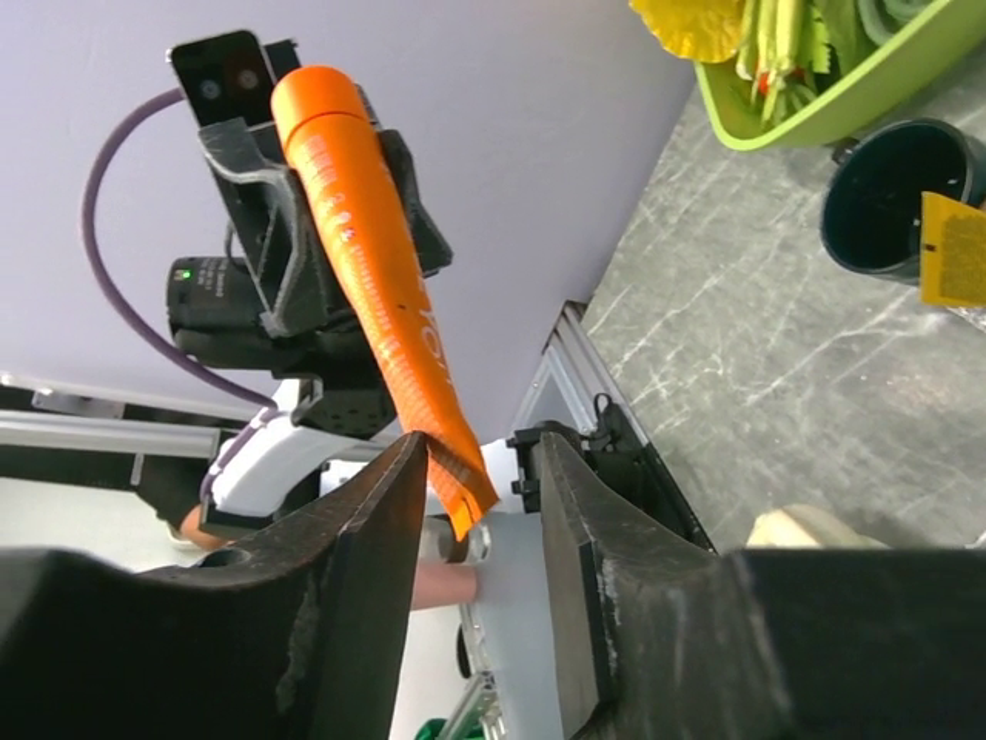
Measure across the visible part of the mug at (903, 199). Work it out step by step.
Physical size ≈ 9.0 cm
Edge pixels: (890, 280), (918, 119)
Apparent size = √((918 - 890)² + (280 - 119)²) = 163 px
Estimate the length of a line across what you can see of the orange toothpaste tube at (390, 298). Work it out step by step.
Physical size ≈ 2.0 cm
Edge pixels: (356, 313), (424, 284)
Apparent size = √((424 - 356)² + (313 - 284)²) = 74 px
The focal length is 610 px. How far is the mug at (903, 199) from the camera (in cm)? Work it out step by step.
Depth = focal length · physical size / apparent size = 610 · 9.0 / 163 = 33.7 cm
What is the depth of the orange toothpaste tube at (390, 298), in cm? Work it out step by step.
Depth = focal length · physical size / apparent size = 610 · 2.0 / 74 = 16.5 cm
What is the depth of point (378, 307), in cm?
15.7
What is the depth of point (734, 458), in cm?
54.3
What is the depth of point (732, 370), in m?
0.56
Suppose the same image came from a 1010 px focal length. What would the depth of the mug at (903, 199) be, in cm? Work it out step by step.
Depth = focal length · physical size / apparent size = 1010 · 9.0 / 163 = 55.8 cm
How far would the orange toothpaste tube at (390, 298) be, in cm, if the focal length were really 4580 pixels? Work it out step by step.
Depth = focal length · physical size / apparent size = 4580 · 2.0 / 74 = 123.8 cm
